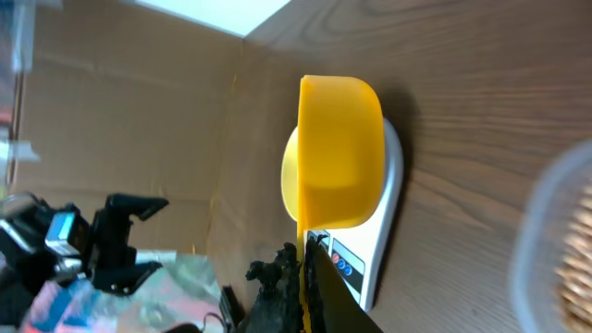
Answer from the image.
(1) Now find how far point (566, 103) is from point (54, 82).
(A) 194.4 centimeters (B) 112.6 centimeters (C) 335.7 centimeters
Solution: (B) 112.6 centimeters
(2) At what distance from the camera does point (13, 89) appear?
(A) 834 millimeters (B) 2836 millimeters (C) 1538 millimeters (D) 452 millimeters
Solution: (A) 834 millimeters
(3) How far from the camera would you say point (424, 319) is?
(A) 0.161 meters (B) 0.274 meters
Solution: (B) 0.274 meters
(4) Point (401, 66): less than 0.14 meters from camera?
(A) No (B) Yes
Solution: (A) No
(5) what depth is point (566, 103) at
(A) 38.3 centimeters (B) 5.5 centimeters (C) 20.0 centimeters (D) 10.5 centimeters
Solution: (C) 20.0 centimeters
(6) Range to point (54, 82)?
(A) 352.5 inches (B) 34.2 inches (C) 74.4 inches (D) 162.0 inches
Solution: (B) 34.2 inches
